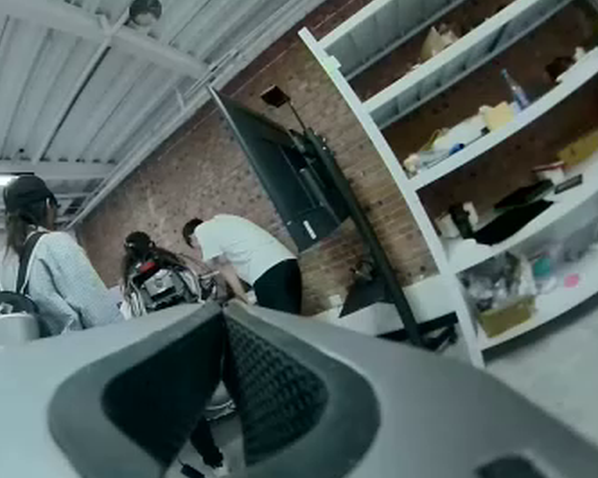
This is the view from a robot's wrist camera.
Tell me the distance between the screen near (295, 173) and the spot at pixel (140, 155). (in m) No need to be exact. -> about 2.3 m
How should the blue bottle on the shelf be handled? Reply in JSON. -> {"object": "blue bottle", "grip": "gently around the body", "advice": "keep it upright and avoid knocking nearby items"}
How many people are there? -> There are three people in view.
Is the spot at pixel (413, 286) more than 3 m from where the picture was taken? -> no
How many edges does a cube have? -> A cube has 12 edges.
Is it the screen near (295, 173) or the spot at pixel (295, 306) that's farther from the camera? -> the spot at pixel (295, 306)
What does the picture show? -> A tilted view past a gripper shows three people in a brick-walled workshop, with a large screen on a stand and white shelves full of assorted items.
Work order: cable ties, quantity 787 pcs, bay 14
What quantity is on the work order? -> The work order lists 787 pcs.
